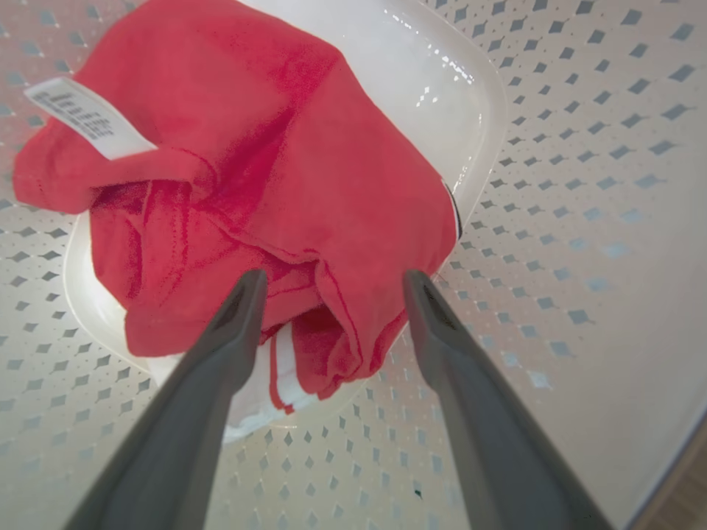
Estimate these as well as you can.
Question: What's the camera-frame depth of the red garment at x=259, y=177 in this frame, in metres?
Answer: 0.148 m

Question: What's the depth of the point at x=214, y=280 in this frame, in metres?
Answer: 0.138 m

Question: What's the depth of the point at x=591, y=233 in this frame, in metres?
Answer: 0.125 m

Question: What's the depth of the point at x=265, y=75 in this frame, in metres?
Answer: 0.152 m

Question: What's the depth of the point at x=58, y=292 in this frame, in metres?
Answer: 0.180 m

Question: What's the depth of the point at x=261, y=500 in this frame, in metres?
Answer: 0.163 m

